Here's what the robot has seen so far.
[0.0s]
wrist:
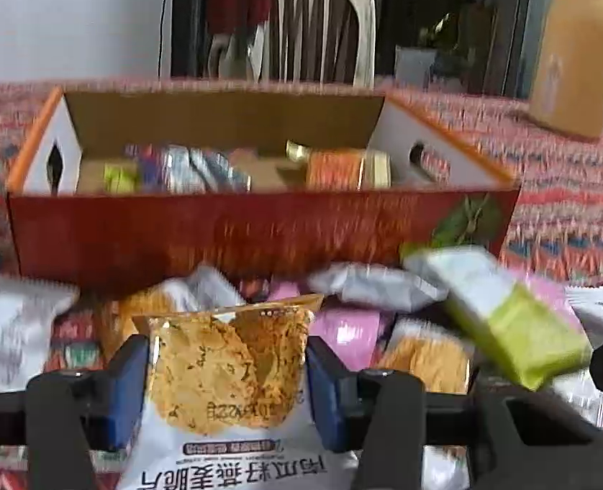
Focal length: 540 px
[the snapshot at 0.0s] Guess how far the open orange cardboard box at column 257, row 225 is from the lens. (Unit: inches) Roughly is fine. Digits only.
12

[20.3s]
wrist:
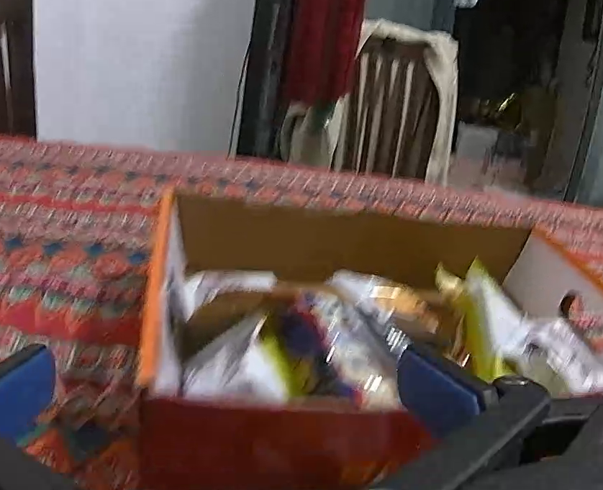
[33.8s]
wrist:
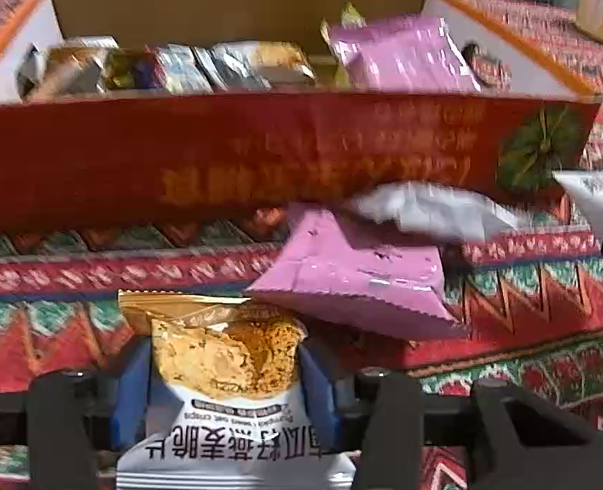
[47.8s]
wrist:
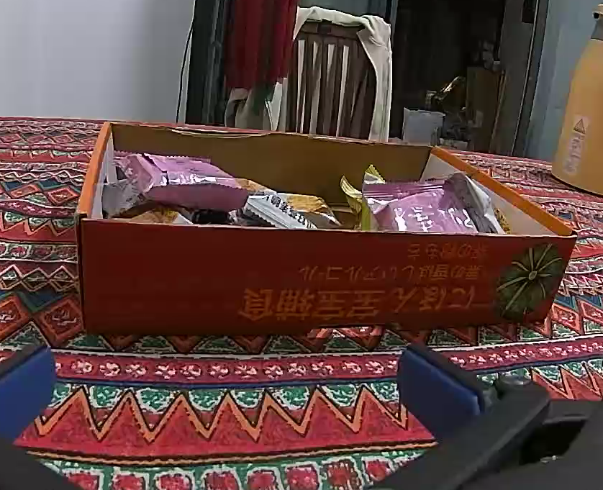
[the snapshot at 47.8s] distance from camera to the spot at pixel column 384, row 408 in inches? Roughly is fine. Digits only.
10

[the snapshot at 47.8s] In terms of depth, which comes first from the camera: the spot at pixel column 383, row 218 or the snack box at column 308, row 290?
snack box at column 308, row 290

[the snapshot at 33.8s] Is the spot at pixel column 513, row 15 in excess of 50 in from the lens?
no

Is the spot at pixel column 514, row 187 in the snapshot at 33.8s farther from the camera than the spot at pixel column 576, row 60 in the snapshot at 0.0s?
no

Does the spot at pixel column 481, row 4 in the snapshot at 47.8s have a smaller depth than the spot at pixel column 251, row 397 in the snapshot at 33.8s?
no

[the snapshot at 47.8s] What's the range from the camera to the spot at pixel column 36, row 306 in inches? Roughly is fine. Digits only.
11

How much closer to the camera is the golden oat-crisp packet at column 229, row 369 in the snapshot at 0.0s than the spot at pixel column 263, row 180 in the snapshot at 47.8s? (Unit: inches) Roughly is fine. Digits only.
14

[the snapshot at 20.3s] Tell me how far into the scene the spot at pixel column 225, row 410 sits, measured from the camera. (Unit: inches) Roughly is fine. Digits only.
8

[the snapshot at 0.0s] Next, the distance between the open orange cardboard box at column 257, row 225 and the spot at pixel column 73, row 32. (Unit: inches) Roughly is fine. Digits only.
72

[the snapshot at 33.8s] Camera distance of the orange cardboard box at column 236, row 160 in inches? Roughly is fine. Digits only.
9

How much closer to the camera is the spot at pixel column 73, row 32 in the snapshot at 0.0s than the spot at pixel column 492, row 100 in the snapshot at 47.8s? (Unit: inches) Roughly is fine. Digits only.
83

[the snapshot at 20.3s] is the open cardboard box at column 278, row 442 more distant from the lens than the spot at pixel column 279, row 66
no

